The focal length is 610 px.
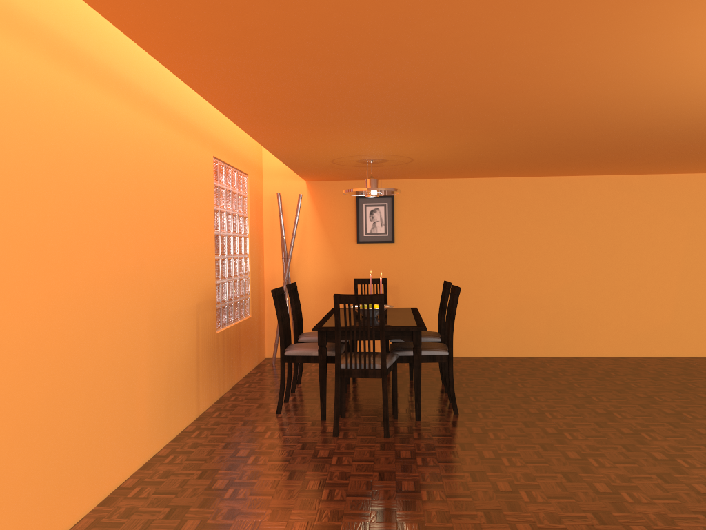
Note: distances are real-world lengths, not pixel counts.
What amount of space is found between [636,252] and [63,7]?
203 inches

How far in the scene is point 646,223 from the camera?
226 inches

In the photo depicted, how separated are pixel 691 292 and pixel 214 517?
5.03 m

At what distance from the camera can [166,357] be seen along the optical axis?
3.34 m

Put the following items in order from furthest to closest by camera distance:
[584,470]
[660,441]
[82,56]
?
[660,441] > [584,470] > [82,56]

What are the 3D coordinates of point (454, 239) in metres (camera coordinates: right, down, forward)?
(0.97, -0.25, 5.85)

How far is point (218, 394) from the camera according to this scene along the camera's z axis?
4.33 m

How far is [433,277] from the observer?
5.87 metres

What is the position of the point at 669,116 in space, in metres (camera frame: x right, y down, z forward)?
(1.64, -0.77, 3.17)

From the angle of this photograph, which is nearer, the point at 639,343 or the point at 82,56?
the point at 82,56

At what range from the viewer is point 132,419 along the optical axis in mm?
2887

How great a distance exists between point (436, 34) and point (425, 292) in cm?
411

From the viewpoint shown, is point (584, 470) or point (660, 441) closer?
point (584, 470)

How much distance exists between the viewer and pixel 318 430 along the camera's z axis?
354 centimetres

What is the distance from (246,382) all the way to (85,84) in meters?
2.93

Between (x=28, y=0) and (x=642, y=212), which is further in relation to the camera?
(x=642, y=212)

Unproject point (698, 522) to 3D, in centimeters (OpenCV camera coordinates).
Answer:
(130, 97, 230)

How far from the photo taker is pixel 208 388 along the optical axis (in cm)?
410

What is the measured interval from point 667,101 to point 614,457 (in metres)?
1.73

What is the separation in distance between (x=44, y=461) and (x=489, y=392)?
3091 mm

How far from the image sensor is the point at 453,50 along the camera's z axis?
2073 millimetres

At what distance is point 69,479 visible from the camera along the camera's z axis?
233cm

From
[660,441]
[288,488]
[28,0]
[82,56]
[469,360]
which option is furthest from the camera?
[469,360]
